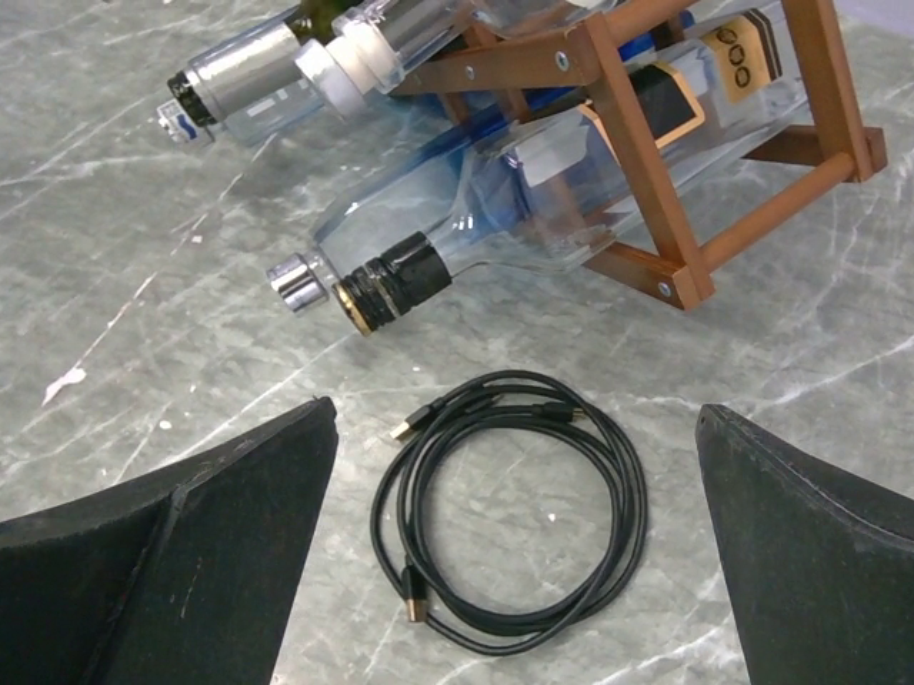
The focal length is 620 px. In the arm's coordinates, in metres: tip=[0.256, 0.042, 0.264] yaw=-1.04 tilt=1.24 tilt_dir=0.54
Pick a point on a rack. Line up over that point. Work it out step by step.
Rack: at (649, 159)
Where the gripper would land: (540, 519)
Offset right in the image ≈ 0.048 m
Offset up in the image ≈ 0.119 m
Image right, in the arm's axes = (cos(yaw), sin(yaw)) = (cos(-1.04), sin(-1.04)) = (0.506, -0.862)
Image up, in the arm's axes = (-sin(yaw), cos(yaw)) = (0.862, 0.506)
Move = offset right × image right + offset up × image up = 0.048 × (0.506, -0.862) + 0.119 × (0.862, 0.506) = (0.127, 0.019) m
Target = tip + move = (0.256, 0.042) + (0.127, 0.019) = (0.383, 0.061) m
Distance to move = √(0.127² + 0.019²) = 0.128 m
Already lined up (within 0.02 m)? 0.128 ≥ 0.02, so no
